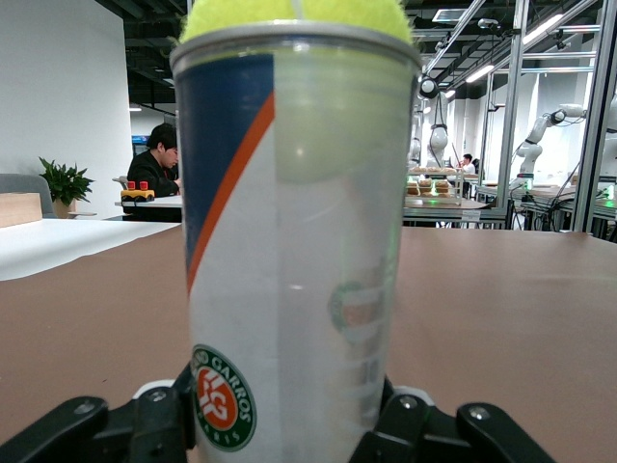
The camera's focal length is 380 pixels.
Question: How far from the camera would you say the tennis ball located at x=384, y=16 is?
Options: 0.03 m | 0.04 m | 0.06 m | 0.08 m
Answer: 0.08 m

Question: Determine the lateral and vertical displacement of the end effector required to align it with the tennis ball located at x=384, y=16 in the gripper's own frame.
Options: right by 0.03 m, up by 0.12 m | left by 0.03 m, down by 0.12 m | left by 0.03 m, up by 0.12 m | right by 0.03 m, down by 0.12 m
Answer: right by 0.03 m, up by 0.12 m

